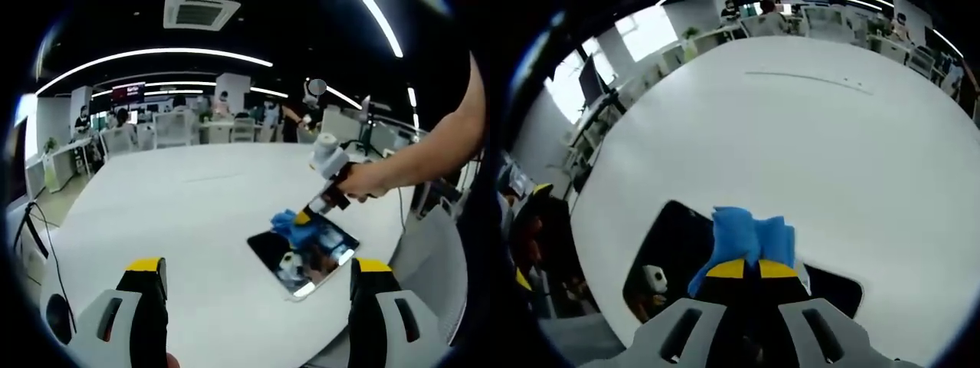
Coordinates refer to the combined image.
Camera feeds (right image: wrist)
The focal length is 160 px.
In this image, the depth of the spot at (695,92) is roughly three hundred twenty-six millimetres.
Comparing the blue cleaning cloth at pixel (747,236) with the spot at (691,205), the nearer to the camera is the blue cleaning cloth at pixel (747,236).
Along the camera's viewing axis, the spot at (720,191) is one hundred seventy-three millimetres out.
